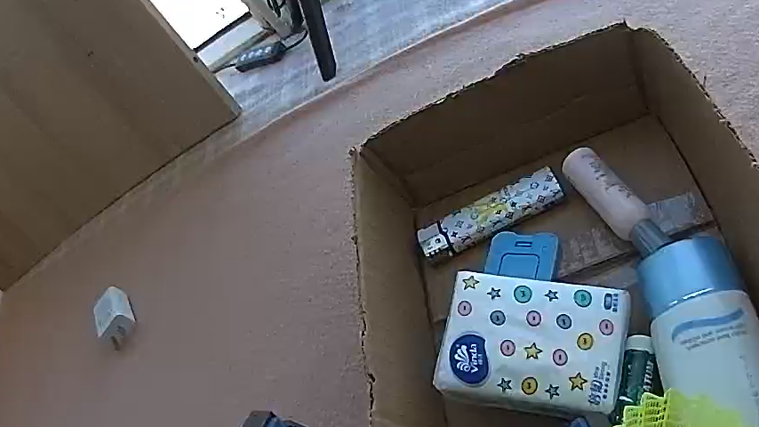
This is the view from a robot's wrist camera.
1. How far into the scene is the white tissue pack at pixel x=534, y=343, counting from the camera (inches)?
8.5 in
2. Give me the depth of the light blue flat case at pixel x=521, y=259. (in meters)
0.270 m
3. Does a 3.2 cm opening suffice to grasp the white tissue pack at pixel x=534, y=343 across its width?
no
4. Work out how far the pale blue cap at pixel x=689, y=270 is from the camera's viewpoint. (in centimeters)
20.6 cm
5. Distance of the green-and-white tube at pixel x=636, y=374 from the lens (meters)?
0.209 m
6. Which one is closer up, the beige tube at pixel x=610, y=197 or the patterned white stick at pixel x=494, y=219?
the beige tube
